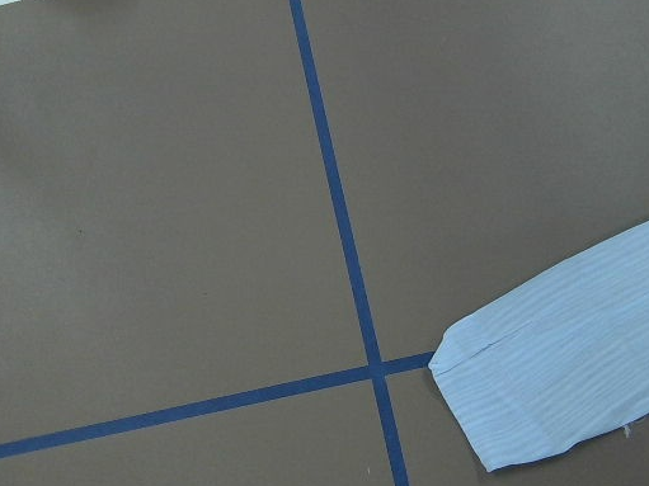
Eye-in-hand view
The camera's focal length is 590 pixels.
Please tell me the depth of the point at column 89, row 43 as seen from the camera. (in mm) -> 541
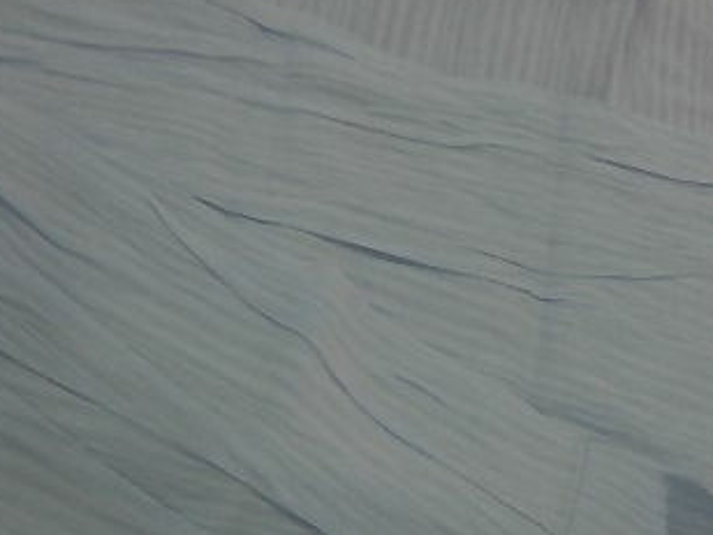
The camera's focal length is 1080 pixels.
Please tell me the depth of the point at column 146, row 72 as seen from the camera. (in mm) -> 288
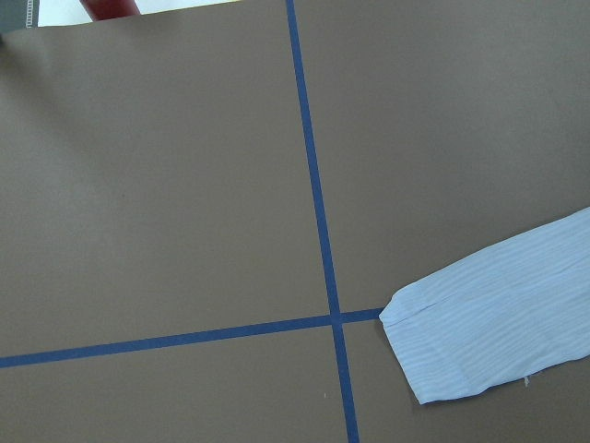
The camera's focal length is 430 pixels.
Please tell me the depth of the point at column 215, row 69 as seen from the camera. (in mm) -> 510
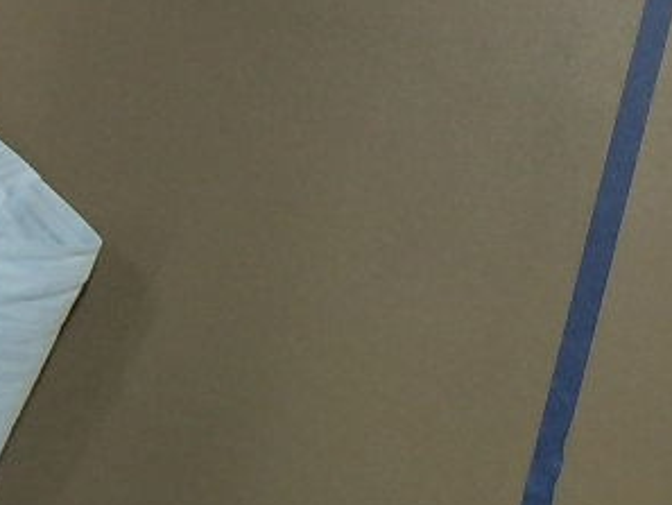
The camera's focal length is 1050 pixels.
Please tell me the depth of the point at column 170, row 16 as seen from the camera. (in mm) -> 346
